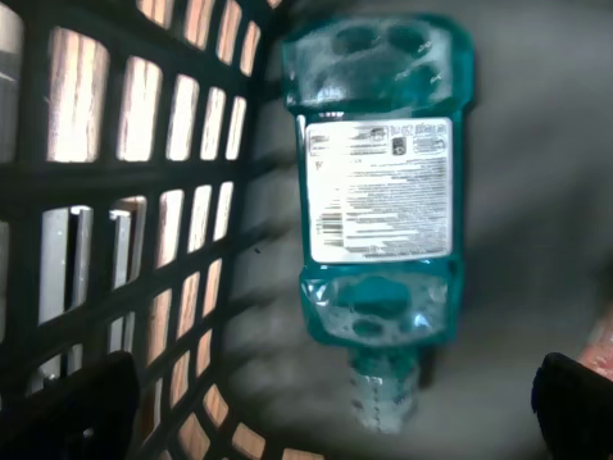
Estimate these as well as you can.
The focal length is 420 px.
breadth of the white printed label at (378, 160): 6.5 centimeters.
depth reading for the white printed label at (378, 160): 18.6 centimeters.
